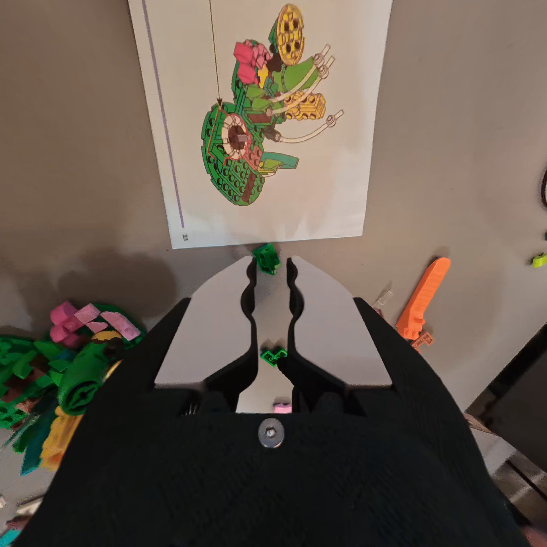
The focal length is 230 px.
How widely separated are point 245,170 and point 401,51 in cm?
10.9

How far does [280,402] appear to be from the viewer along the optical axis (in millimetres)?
204

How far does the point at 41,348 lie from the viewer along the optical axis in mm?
127

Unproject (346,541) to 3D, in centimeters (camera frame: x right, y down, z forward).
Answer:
(1.2, 4.3, 3.7)

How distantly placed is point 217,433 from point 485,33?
0.238 meters

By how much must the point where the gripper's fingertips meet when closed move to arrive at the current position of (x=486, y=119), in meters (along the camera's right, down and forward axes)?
(0.143, -0.095, 0.009)

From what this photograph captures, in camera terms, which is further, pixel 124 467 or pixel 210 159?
pixel 210 159

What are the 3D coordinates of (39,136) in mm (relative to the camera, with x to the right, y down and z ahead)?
(-111, -65, 109)

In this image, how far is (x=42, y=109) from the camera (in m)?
0.106

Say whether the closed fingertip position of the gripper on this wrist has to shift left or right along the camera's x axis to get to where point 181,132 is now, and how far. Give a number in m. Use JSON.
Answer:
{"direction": "left", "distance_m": 0.048}

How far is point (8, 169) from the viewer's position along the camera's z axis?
0.362ft

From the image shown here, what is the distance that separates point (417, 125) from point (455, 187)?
0.056m

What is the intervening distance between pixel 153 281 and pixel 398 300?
0.187m

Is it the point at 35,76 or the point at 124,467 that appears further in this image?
the point at 35,76

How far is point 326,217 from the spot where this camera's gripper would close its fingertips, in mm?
47

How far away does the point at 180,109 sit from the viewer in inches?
4.59

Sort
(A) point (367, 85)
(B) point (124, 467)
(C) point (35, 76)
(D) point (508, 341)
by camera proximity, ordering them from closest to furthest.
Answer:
1. (B) point (124, 467)
2. (C) point (35, 76)
3. (A) point (367, 85)
4. (D) point (508, 341)

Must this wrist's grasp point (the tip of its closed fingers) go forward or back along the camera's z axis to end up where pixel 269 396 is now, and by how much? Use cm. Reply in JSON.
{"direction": "forward", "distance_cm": 5.4}

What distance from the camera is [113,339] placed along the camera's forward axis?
129mm

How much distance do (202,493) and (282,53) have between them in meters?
0.170

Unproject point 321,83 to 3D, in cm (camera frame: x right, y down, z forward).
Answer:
(2.6, -10.4, 12.6)

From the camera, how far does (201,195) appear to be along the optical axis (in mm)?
132

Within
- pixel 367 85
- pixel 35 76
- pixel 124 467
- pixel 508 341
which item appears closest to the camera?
pixel 124 467

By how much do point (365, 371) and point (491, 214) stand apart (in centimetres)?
20.0

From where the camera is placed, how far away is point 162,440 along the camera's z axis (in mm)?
49

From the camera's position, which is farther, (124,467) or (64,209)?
(64,209)

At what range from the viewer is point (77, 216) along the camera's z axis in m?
0.123
